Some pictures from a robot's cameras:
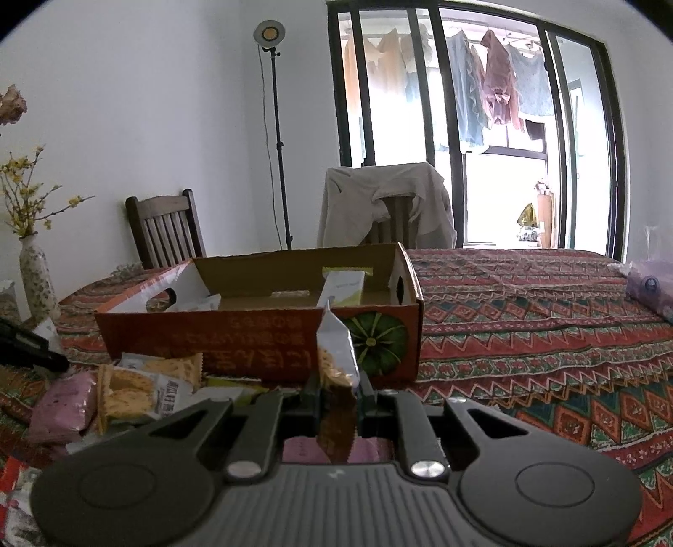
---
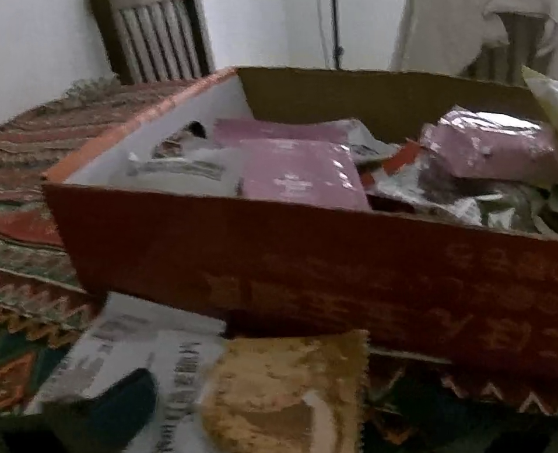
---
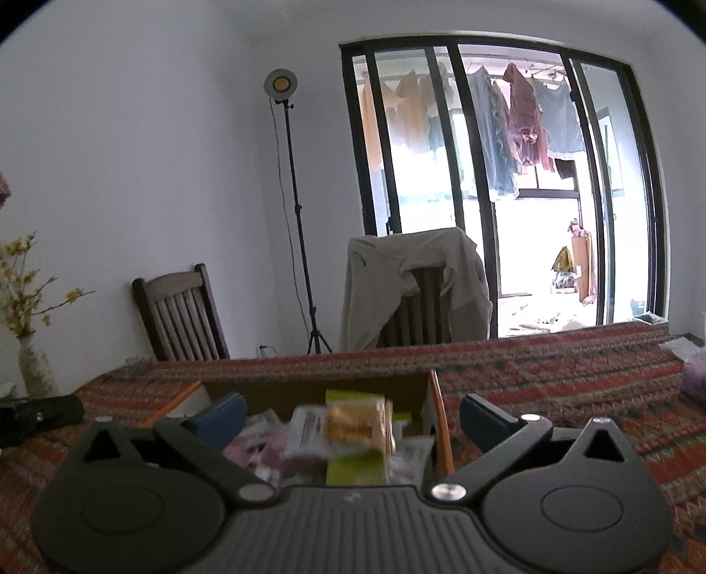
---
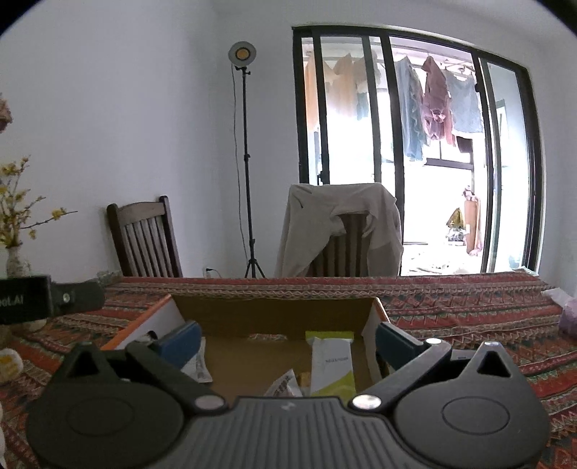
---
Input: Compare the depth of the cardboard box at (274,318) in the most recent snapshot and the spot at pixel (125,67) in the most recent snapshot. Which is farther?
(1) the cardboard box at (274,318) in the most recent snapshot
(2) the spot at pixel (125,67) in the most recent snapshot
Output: (2)
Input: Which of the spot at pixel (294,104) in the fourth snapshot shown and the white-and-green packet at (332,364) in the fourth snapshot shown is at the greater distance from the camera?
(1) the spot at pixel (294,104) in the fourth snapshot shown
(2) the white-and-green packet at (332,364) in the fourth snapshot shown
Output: (1)
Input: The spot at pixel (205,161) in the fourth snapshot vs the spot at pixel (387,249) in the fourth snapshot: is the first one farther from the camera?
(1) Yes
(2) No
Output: (1)
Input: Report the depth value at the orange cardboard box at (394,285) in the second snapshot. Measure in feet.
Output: 0.5 ft
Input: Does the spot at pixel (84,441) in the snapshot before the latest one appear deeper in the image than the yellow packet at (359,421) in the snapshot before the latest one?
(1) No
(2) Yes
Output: (1)
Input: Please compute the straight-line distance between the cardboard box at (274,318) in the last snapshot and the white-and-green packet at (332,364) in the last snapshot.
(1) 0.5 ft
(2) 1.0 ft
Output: (1)
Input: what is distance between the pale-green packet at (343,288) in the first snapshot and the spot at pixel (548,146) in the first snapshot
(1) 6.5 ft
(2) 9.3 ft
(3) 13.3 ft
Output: (3)
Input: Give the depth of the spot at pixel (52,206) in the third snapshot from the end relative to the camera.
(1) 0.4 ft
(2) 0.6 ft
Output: (2)
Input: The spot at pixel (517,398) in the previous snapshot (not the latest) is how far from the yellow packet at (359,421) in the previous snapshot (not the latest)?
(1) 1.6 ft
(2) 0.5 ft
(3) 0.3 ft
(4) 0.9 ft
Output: (4)
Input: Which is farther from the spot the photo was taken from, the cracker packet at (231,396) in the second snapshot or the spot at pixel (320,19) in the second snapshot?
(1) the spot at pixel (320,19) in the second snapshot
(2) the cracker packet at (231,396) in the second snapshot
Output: (1)
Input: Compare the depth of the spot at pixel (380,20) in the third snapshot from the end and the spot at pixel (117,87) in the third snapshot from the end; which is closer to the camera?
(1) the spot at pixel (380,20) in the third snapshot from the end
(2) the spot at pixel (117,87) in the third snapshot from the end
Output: (2)
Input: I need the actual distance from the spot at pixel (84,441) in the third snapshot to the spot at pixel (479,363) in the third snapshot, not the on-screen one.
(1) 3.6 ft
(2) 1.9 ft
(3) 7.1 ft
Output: (2)
